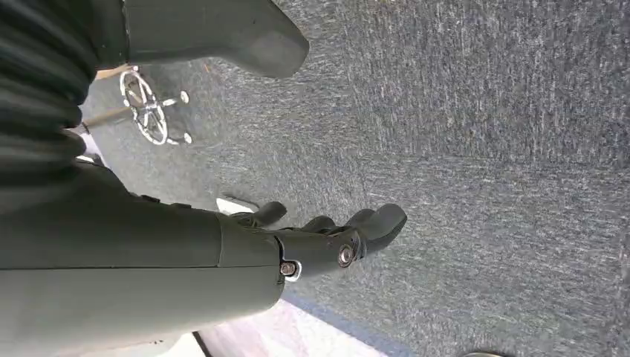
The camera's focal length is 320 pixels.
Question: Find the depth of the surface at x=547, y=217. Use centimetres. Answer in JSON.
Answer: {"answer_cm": 59.0}

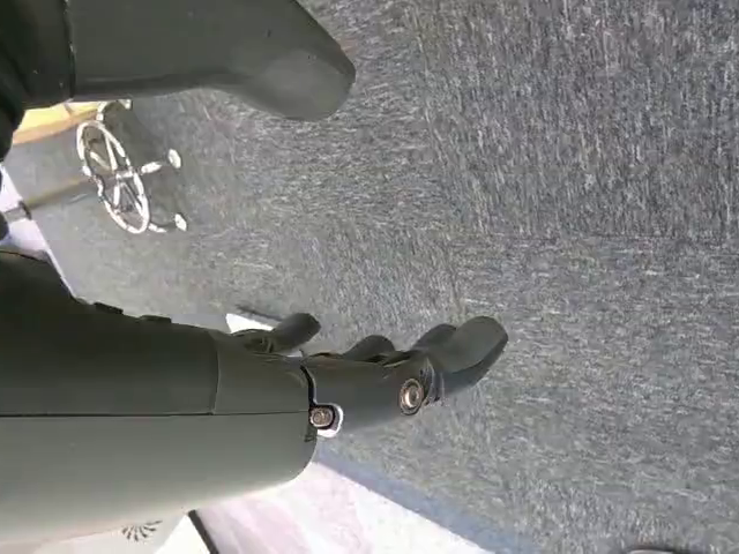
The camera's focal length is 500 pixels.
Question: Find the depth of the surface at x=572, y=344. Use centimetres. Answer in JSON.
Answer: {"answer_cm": 74.4}

